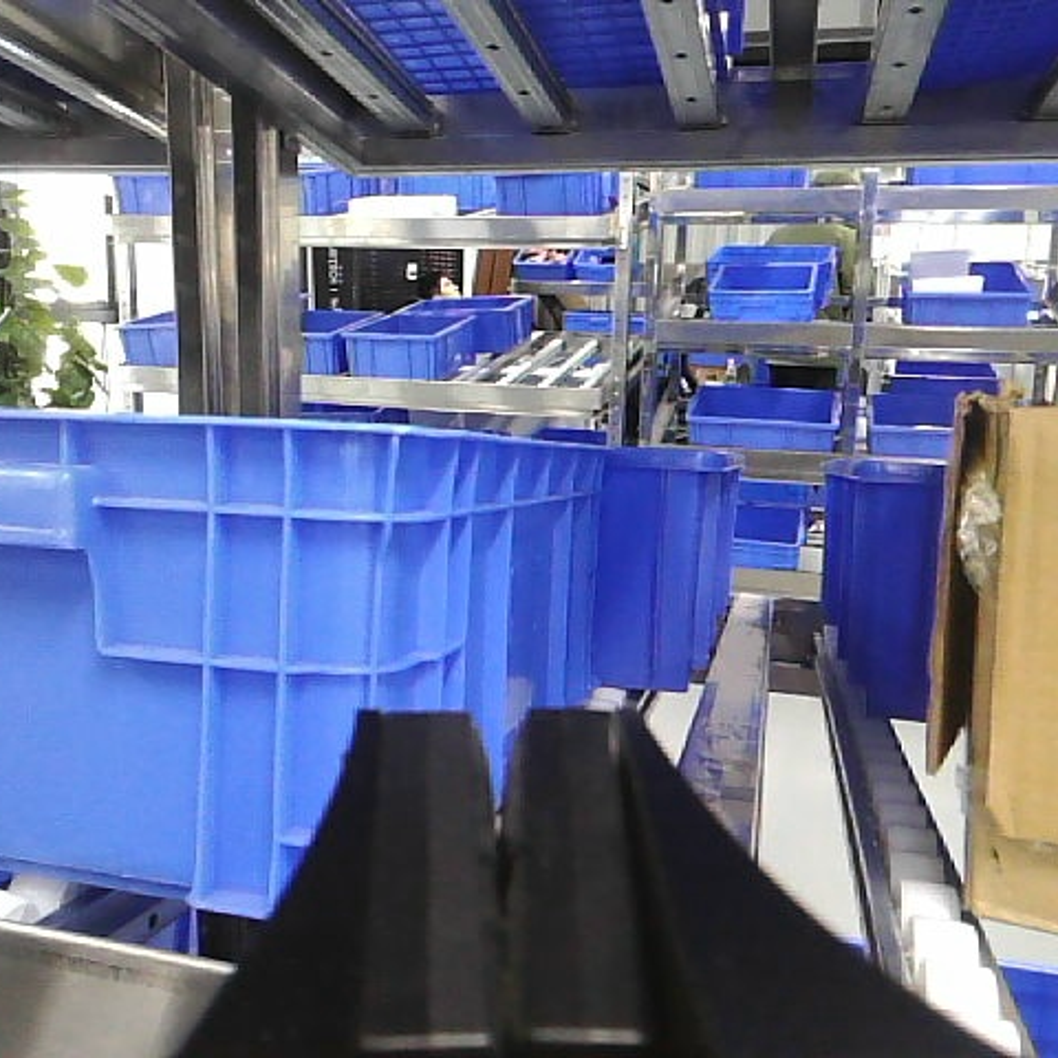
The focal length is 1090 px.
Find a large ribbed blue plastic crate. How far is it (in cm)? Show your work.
Pixel: (91, 640)
Edges: (173, 894), (197, 419)
Size in pixels = √((197 − 173)² + (894 − 419)²) = 476 px
Actual size ≈ 16.0 cm
Distance = focal length × actual size / size in pixels = 1090 × 16.0 / 476 = 36.6 cm
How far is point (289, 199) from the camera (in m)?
1.065
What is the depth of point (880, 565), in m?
0.735
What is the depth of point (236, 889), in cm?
35.6
